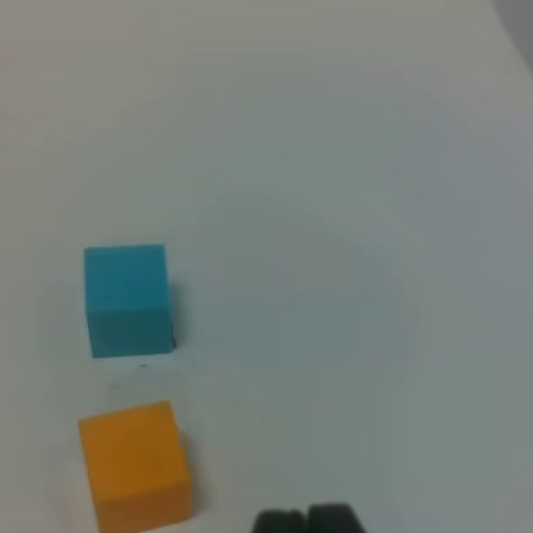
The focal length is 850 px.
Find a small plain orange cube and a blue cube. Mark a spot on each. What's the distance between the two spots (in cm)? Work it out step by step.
Small plain orange cube: pixel (141, 486), depth ≈ 35.0 cm
Blue cube: pixel (125, 279), depth ≈ 42.0 cm
Gap across the image ≈ 9.2 cm
Depth gap = 42.0 - 35.0 = 7.0 cm
Distance = sqrt(gap across the image^2 + depth gap^2) = sqrt(9.2^2 + 7.0^2) = 11.6 cm
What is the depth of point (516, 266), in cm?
50.6
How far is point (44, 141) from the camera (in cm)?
53.5
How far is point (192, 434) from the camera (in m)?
0.415
